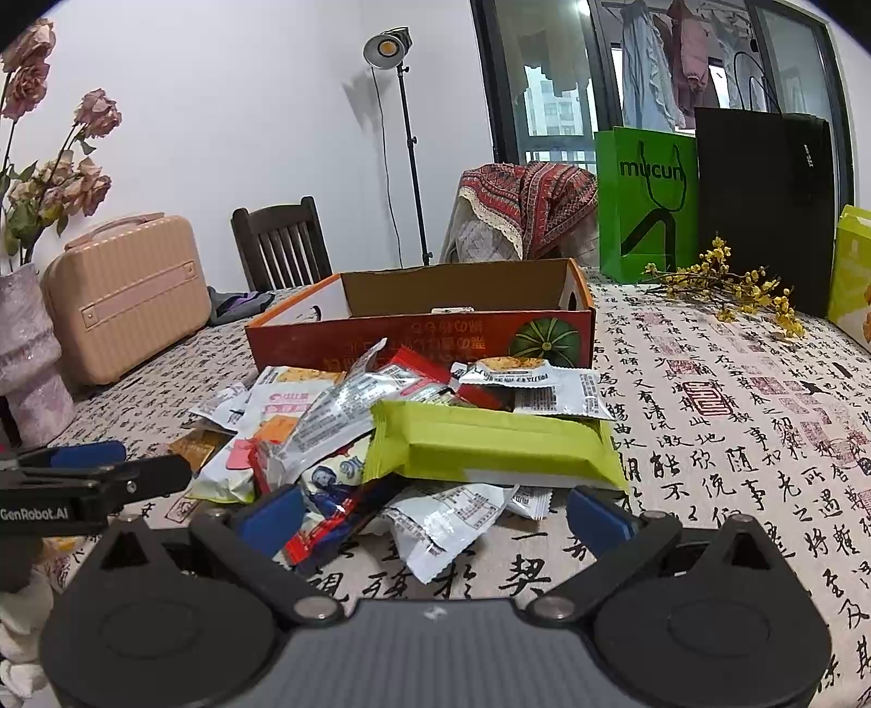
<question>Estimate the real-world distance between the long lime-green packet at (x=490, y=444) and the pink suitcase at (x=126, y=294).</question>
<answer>About 63.6 cm apart.</answer>
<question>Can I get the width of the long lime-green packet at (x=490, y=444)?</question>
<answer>Approximately 3.9 cm.</answer>
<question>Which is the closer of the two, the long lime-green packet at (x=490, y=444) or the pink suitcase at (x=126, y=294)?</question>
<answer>Going with the long lime-green packet.</answer>
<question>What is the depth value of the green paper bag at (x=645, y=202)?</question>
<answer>Approximately 54.1 cm.</answer>
